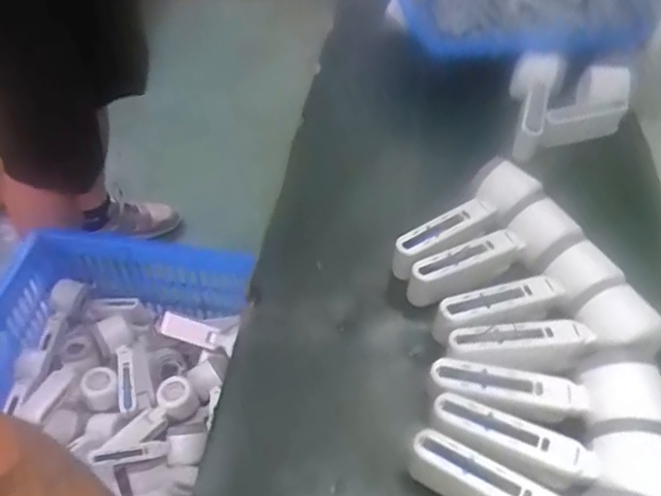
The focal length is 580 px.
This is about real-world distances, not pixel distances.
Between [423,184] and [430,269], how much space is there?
26.4cm

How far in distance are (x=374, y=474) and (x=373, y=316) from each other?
0.426ft

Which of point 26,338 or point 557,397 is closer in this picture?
point 557,397

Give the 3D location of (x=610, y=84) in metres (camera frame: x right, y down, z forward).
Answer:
(0.313, -0.183, 0.653)

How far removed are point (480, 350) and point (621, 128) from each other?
0.36 meters

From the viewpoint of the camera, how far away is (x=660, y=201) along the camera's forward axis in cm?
60.3

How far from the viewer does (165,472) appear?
81.0cm

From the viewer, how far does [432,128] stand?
2.250 feet

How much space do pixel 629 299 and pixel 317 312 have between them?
241mm

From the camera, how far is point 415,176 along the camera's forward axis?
711 millimetres

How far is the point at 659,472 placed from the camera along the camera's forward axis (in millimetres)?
372

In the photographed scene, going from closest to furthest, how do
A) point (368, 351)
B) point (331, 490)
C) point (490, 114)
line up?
point (331, 490), point (368, 351), point (490, 114)

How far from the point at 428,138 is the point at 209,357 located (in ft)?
1.56

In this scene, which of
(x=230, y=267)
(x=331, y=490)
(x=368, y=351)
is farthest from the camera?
(x=230, y=267)

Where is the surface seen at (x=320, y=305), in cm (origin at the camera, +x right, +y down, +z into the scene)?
(-0.9, 4.9, 49.4)

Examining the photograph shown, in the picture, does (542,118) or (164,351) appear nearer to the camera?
(542,118)

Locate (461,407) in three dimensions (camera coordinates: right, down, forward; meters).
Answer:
(0.089, 0.109, 0.399)

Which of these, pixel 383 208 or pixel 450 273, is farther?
pixel 383 208

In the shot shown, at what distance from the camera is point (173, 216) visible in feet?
4.00

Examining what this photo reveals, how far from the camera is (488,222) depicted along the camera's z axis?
51.8cm

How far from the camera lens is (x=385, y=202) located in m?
0.71

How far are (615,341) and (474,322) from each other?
0.338 ft

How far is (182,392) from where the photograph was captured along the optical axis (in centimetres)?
86.8
